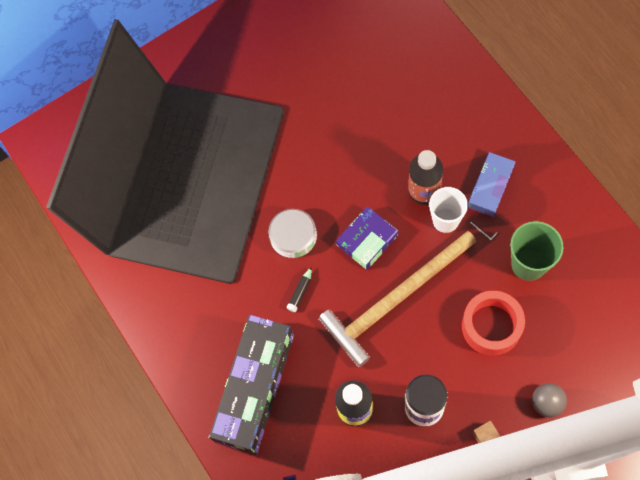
which is nearer, point [197, 473] or point [254, 152]
Options: point [254, 152] | point [197, 473]
point [254, 152]
What distance separates point [113, 383] from the can at [292, 233]?
Options: 11.66 m | 5.36 m | 2.47 m | 1.13 m
1.13 m
how far away is the box at [491, 184] from the camera in this shot
Options: 3.84 m | 1.78 m
1.78 m
What is the distance between the bottle at [354, 403] and the box at [491, 184], measured point to point?
Options: 0.49 m | 0.28 m | 0.86 m | 0.16 m
0.49 m
Give me the range from the camera to point [606, 376].
Options: 2.64 m | 1.68 m
1.68 m
What depth would a depth sensor at the camera report for the bottle at [354, 403]?
Options: 1.56 m | 0.98 m
1.56 m
Please estimate how far point [197, 473] lies from point [465, 29].
Options: 1.37 m | 2.48 m | 0.76 m
1.37 m
